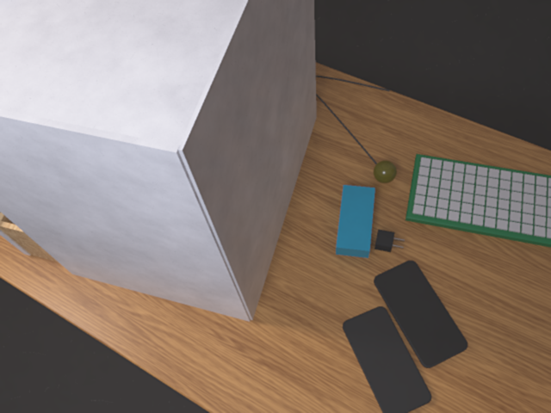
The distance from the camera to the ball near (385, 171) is 35.3 inches.
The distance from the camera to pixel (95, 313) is 33.8 inches.
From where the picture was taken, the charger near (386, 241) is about 33.5 inches away.
